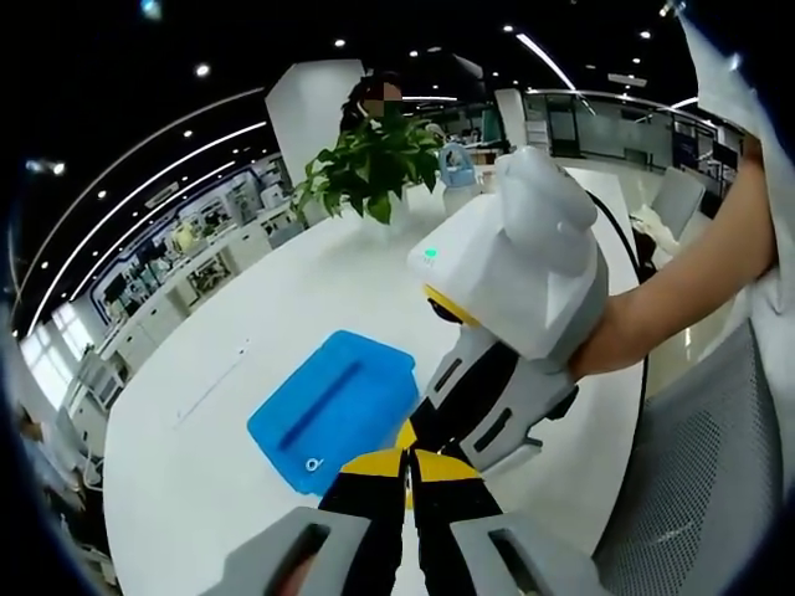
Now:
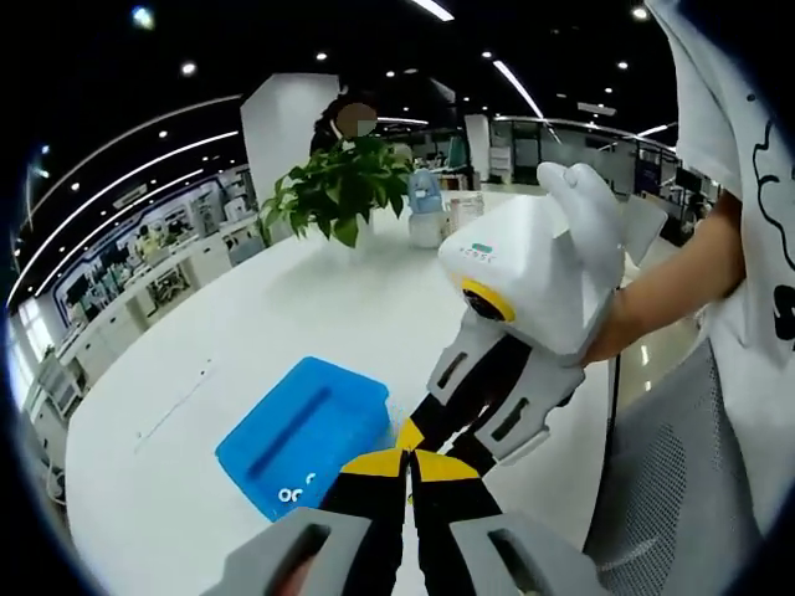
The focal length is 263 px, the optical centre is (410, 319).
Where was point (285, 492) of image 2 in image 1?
[312, 462]
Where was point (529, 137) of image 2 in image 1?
[564, 110]
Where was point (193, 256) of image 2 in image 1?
[231, 244]
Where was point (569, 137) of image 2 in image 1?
[604, 109]
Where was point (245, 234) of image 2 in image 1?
[284, 218]
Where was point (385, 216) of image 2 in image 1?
[419, 192]
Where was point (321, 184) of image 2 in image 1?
[350, 164]
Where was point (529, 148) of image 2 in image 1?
[565, 121]
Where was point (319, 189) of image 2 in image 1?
[349, 169]
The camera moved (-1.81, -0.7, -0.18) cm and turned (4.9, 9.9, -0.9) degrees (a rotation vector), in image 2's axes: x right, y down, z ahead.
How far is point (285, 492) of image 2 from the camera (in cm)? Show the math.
Same point in image 1: (312, 462)
Lens distortion: too large to triangulate
Depth ~ 20.4 cm
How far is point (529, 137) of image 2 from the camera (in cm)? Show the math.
Same point in image 1: (564, 110)
Lens distortion: too large to triangulate
Depth ~ 406.2 cm
